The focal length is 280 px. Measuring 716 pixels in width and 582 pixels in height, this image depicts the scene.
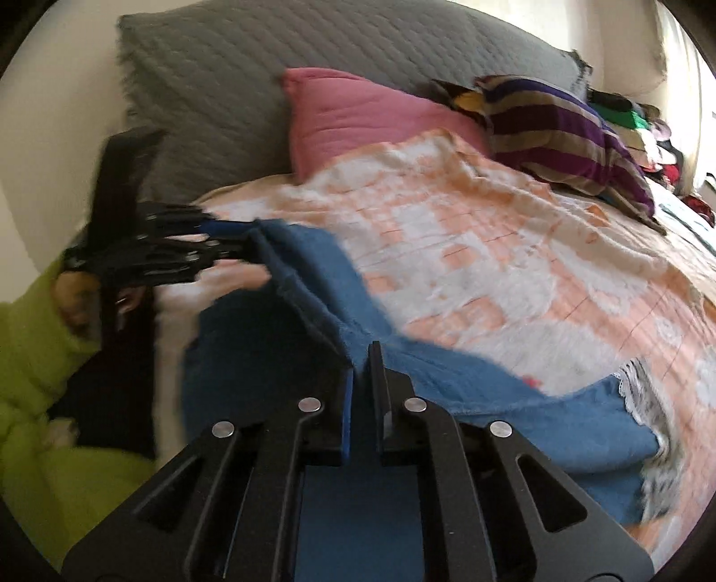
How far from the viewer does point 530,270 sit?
0.315 meters

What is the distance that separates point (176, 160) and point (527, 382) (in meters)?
0.761

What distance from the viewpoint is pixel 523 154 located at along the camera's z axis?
471mm

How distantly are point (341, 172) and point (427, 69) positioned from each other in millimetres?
523

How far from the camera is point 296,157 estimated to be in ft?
1.788

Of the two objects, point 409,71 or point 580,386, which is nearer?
point 580,386

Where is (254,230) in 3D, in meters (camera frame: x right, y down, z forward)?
(-0.088, -0.047, 0.219)

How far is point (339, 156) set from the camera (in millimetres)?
479

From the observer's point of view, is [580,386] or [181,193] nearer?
[580,386]

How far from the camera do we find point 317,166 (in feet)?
1.617

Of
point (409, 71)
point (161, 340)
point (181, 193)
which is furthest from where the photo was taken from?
point (409, 71)

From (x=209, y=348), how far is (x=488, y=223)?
0.423 m

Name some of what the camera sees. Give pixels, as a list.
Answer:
- lace-trimmed hem (640, 390)

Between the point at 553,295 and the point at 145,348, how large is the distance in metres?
0.497

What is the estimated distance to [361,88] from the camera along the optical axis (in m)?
0.529

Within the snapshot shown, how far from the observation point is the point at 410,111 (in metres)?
0.534

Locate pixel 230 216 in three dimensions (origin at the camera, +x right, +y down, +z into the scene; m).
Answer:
(-0.226, -0.123, 0.442)

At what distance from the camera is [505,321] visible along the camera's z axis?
10.22 inches
